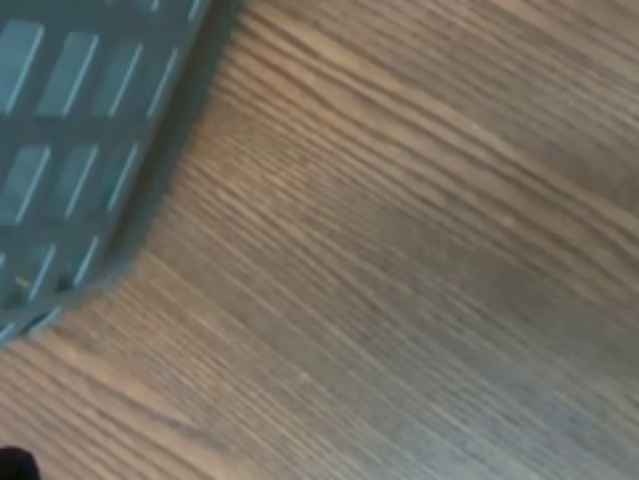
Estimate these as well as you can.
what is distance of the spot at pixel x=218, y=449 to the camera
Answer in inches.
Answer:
Roughly 14.3 in from the viewpoint.
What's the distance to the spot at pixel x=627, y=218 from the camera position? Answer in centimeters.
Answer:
The spot at pixel x=627, y=218 sits about 28.3 cm away.
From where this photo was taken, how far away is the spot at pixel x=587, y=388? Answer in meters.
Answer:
Depth: 0.293 m.
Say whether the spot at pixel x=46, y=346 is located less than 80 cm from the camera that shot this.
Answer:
yep
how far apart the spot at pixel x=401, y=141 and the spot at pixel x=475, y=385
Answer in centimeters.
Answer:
Roughly 9.3 cm in a straight line.
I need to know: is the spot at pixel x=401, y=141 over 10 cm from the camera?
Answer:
yep
